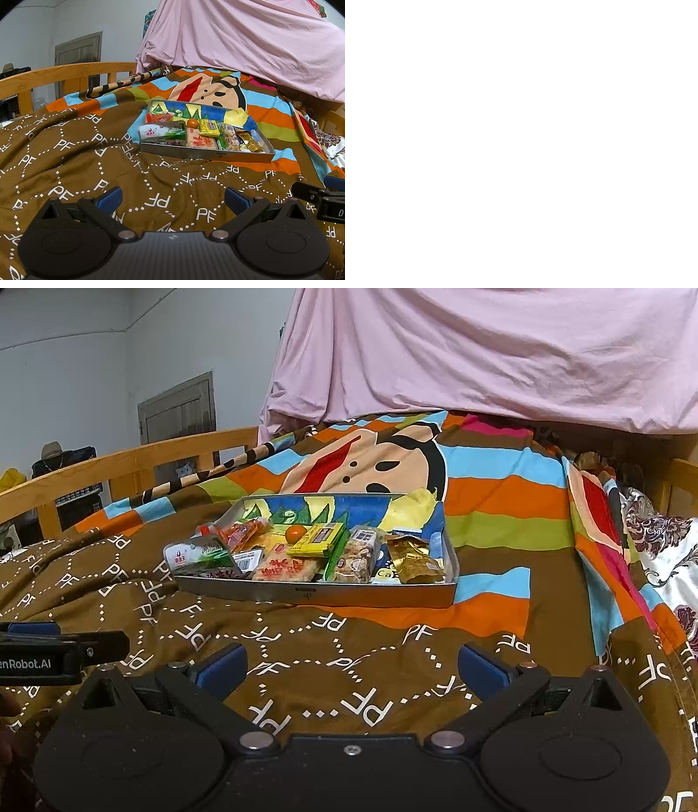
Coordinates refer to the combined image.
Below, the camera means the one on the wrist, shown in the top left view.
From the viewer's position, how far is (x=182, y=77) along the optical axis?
0.673 metres

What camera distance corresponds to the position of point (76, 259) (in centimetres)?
3.8

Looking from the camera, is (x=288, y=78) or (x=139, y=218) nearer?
(x=139, y=218)

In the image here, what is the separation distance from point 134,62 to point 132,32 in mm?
553

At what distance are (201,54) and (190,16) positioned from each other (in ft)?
1.081

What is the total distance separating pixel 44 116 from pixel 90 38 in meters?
1.473

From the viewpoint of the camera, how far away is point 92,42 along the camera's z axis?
1175mm

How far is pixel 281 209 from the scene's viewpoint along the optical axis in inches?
2.73

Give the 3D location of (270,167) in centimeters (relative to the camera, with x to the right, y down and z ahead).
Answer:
(24.4, 4.5, 34.6)

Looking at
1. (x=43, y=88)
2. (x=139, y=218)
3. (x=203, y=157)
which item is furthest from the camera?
(x=43, y=88)

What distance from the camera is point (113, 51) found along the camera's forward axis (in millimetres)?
1169

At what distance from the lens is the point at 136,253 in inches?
1.87

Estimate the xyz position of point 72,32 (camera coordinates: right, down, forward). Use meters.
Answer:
(-1.155, -1.347, 1.178)

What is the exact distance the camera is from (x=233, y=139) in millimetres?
390

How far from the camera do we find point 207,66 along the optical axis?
747 millimetres

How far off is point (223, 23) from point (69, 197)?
1.028 metres

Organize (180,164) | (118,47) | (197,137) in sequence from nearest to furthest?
(180,164)
(197,137)
(118,47)

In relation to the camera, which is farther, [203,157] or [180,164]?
[203,157]

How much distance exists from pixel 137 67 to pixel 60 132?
728 millimetres

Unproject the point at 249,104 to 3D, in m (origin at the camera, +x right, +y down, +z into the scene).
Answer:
(0.309, -0.181, 0.579)

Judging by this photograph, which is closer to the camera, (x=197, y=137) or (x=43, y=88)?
(x=197, y=137)

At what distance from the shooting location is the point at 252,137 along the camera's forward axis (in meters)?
0.448

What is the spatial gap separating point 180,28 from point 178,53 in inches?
7.75
